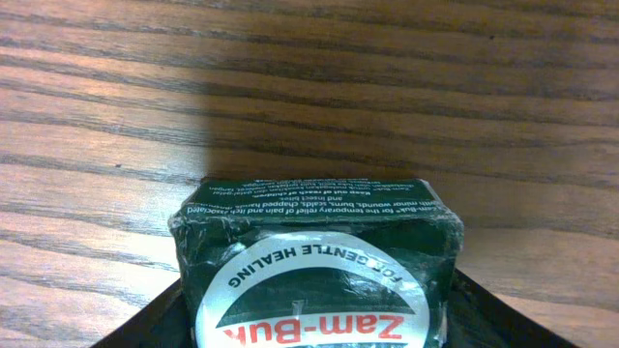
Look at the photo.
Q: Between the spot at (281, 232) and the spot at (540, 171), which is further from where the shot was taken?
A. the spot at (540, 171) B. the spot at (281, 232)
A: A.
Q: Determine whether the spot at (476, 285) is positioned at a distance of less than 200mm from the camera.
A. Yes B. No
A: A.
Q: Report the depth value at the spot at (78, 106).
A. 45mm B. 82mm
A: B.
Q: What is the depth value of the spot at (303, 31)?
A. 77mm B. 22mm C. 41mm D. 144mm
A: A.
